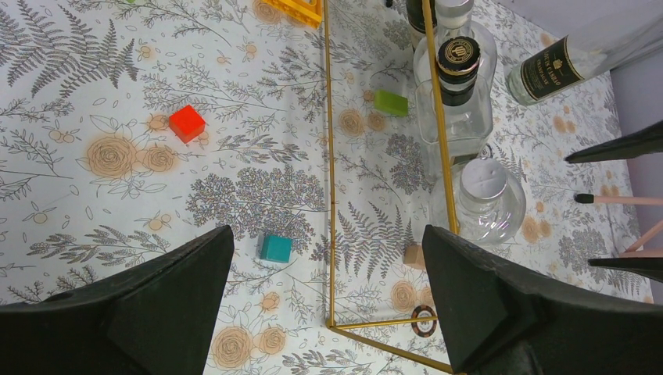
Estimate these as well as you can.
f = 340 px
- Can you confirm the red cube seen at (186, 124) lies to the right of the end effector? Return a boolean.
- False
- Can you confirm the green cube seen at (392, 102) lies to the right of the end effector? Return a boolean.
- True
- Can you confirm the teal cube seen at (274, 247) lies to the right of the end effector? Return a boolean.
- False
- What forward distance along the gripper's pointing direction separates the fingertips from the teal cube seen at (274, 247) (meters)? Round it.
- 0.10 meters
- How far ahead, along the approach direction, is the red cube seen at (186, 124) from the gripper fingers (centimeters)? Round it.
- 19 centimeters
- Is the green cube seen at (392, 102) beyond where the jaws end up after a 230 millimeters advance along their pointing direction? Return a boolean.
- True
